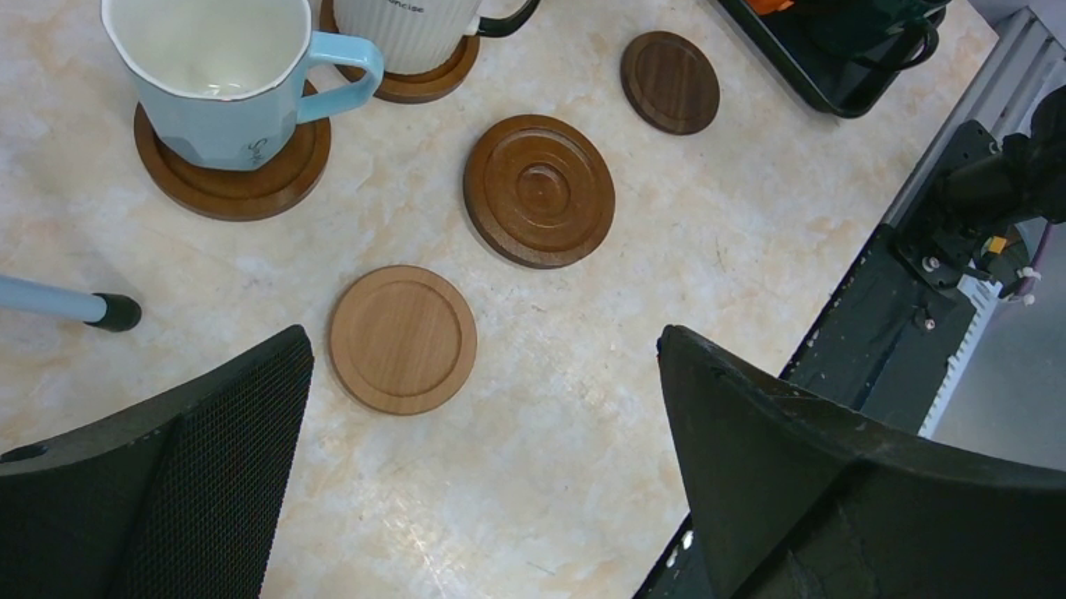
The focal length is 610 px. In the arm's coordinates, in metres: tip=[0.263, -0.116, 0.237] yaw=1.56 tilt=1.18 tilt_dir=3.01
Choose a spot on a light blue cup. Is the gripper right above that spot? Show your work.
Light blue cup: pixel (205, 6)
Where the gripper would land: (382, 402)
Error right in the picture ≈ -0.106 m
Error up in the picture ≈ 0.183 m
Picture right, in the arm's axes = (cos(yaw), sin(yaw)) = (cos(1.56), sin(1.56)) = (0.011, 1.000)
Picture up, in the arm's axes = (-sin(yaw), cos(yaw)) = (-1.000, 0.011)
Move = error right · picture right + error up · picture up = -0.106 · (0.011, 1.000) + 0.183 · (-1.000, 0.011) = (-0.184, -0.104) m
Target = tip + move = (0.263, -0.116) + (-0.184, -0.104) = (0.079, -0.220) m
Length of the move = √((-0.184)² + (-0.104)²) = 0.211 m
Lined up (within 0.02 m)? 0.211 ≥ 0.02, so no
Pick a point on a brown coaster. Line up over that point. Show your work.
Brown coaster: pixel (537, 186)
Where the gripper would land: (382, 402)
Error right in the picture ≈ 0.099 m
Error up in the picture ≈ 0.148 m
Picture right, in the arm's axes = (cos(yaw), sin(yaw)) = (cos(1.56), sin(1.56)) = (0.011, 1.000)
Picture up, in the arm's axes = (-sin(yaw), cos(yaw)) = (-1.000, 0.011)
Move = error right · picture right + error up · picture up = 0.099 · (0.011, 1.000) + 0.148 · (-1.000, 0.011) = (-0.147, 0.101) m
Target = tip + move = (0.263, -0.116) + (-0.147, 0.101) = (0.116, -0.015) m
Length of the move = √((-0.147)² + 0.101²) = 0.178 m
Lined up before moving (within 0.02 m)? 0.178 ≥ 0.02, so no
